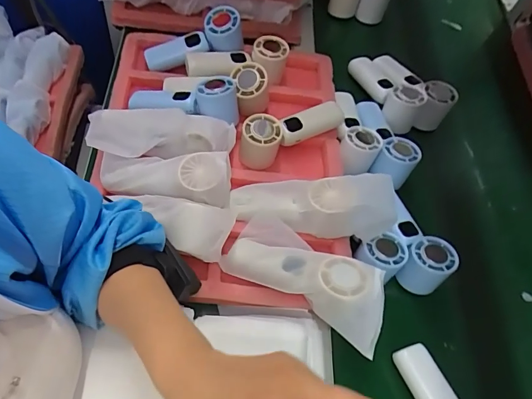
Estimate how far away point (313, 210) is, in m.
0.428
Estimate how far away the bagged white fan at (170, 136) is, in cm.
47.5
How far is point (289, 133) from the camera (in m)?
0.513
